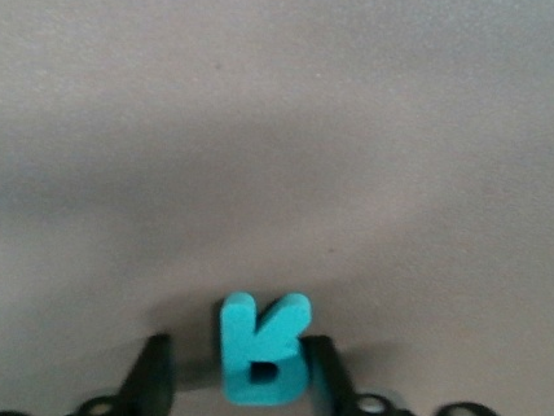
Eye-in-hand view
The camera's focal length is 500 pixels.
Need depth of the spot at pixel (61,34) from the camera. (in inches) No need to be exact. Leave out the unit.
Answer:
5
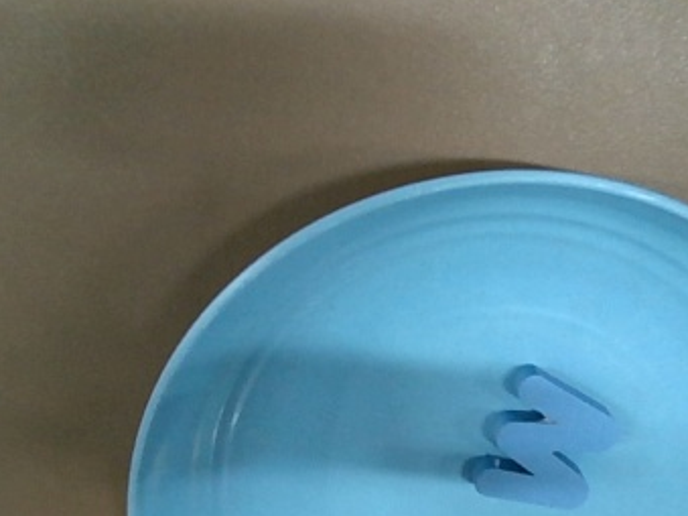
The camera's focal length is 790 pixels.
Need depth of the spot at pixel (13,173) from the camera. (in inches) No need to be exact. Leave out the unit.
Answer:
8
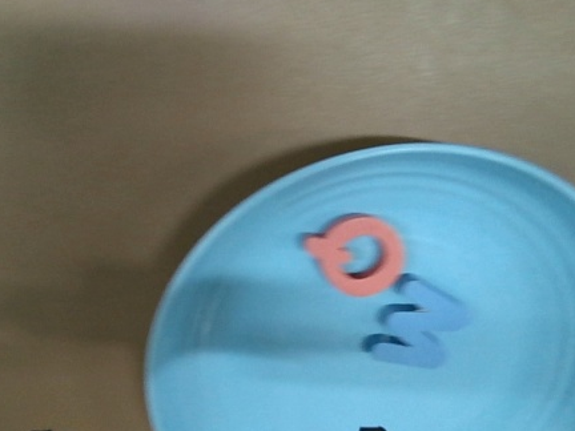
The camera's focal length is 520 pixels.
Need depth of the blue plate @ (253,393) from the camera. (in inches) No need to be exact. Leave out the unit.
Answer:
9
